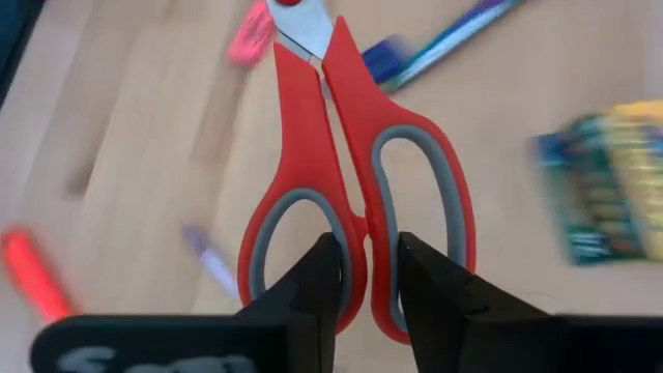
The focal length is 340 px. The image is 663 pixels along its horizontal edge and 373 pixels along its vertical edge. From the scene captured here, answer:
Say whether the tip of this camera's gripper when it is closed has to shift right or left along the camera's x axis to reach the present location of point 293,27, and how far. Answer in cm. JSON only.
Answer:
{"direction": "left", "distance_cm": 2.4}

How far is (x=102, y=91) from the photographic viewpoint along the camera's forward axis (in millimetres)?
244

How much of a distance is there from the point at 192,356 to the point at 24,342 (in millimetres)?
260

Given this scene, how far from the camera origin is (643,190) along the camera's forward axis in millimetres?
149

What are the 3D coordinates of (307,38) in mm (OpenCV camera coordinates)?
(-9, -48, 109)

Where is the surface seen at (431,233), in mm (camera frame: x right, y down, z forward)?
(54, 26, 186)

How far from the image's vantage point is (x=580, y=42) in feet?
0.65

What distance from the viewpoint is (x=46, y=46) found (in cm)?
26.2

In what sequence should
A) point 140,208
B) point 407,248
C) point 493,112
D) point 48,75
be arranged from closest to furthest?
point 407,248, point 493,112, point 140,208, point 48,75

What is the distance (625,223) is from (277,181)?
6.19 inches

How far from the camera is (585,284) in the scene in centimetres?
16.8

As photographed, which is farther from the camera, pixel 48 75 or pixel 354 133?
pixel 48 75

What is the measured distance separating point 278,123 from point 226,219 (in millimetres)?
68

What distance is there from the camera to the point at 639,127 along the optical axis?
15.7 cm

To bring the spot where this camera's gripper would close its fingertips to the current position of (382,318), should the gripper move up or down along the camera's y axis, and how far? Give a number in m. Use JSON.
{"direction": "down", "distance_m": 0.020}

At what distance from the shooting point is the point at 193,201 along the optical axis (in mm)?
212

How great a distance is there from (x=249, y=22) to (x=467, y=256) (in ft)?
0.70

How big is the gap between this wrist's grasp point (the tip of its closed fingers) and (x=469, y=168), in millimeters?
110

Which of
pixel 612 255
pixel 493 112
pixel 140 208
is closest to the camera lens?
pixel 612 255

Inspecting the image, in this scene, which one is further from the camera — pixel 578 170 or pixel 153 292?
pixel 153 292

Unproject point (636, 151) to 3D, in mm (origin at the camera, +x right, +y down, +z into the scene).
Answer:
(140, -16, 154)

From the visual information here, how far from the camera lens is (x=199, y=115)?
8.91 inches

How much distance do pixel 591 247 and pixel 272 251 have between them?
16.9 centimetres

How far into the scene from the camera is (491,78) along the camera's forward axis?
0.660 feet

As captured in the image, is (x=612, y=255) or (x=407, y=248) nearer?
(x=407, y=248)

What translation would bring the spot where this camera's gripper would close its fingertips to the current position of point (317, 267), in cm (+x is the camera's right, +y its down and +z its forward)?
(-1.4, 0.0, -3.2)

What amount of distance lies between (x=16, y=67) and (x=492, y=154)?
35.5cm
